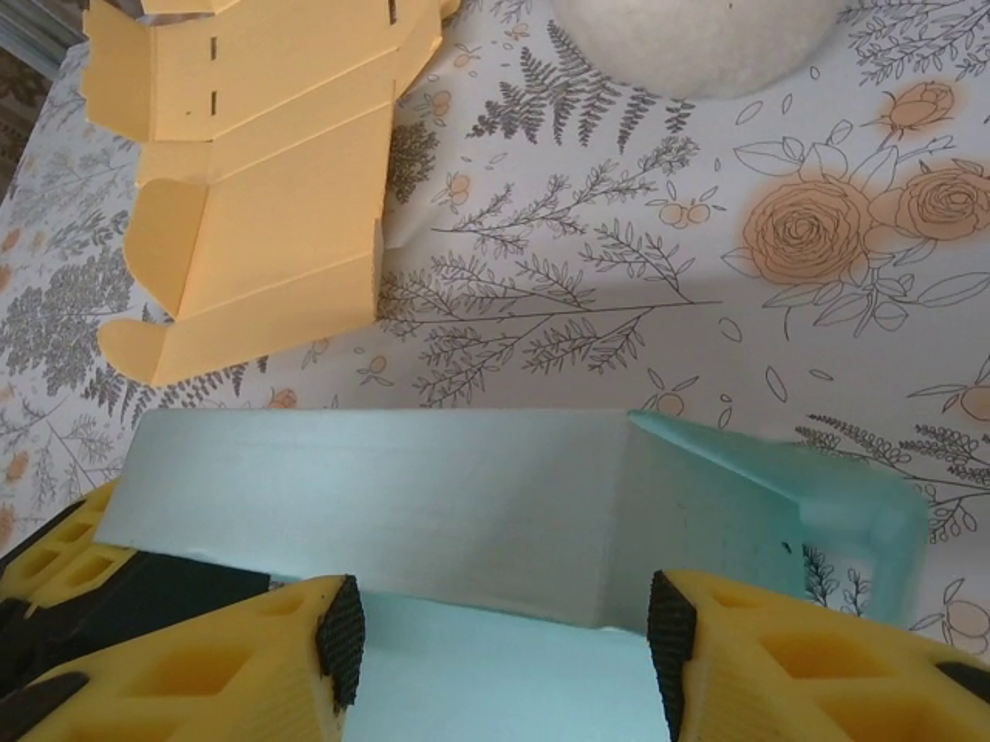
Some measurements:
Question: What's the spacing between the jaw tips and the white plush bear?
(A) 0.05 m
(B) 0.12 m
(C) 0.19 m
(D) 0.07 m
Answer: C

